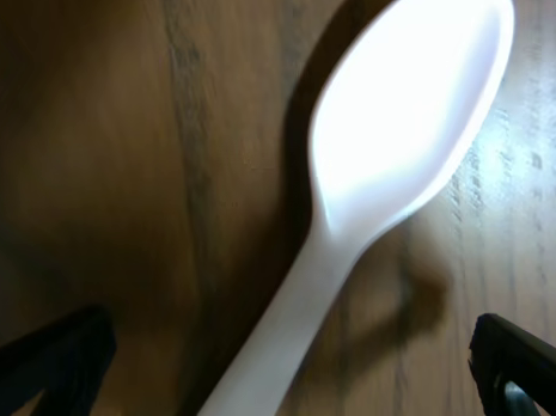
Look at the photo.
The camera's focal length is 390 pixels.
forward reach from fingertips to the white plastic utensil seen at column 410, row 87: 1.3 cm
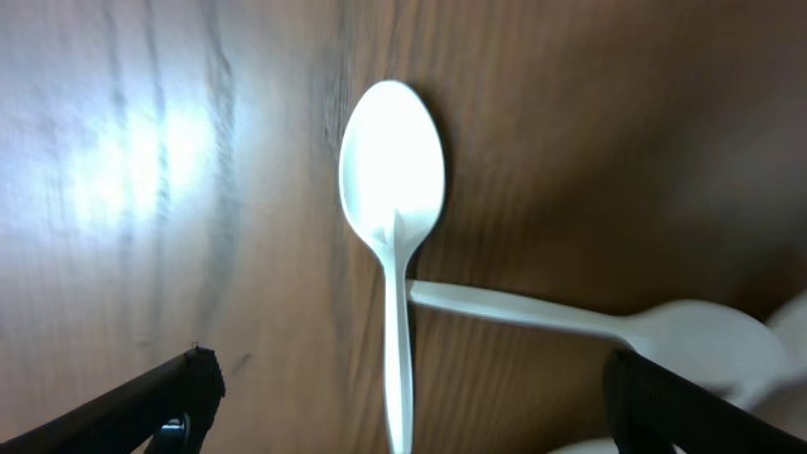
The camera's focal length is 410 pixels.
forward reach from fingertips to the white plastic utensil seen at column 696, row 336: 6.6 cm
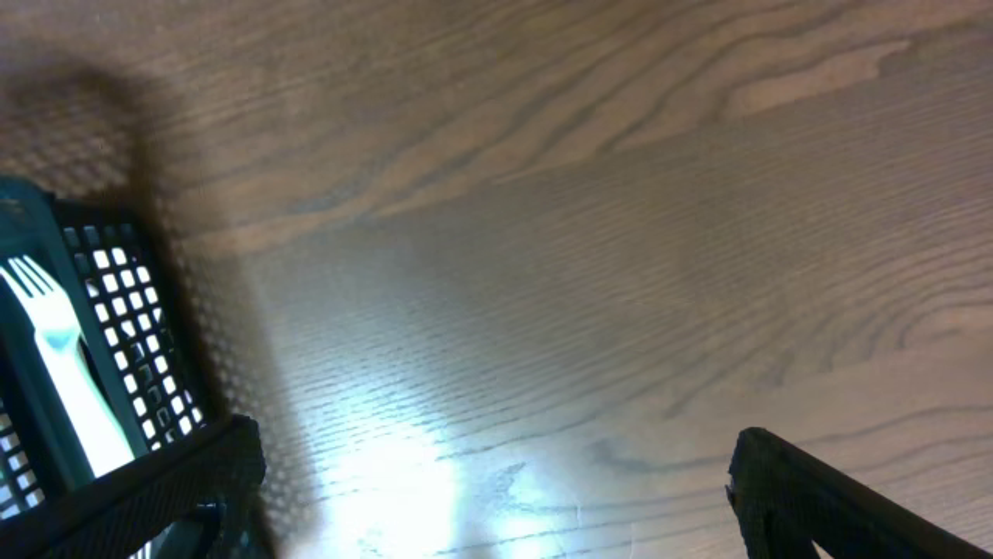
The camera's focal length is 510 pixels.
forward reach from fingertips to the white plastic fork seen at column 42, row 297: 17.8 cm
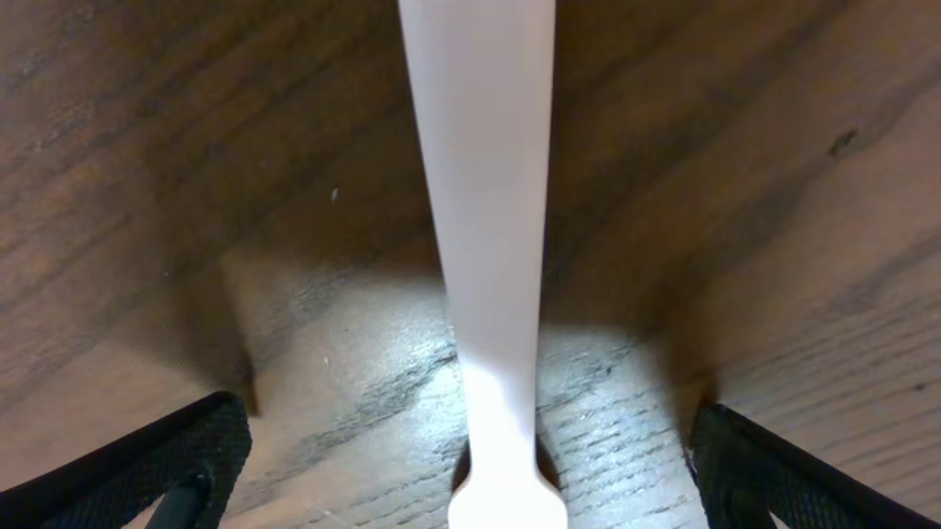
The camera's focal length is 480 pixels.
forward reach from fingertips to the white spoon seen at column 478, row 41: 0.7 cm
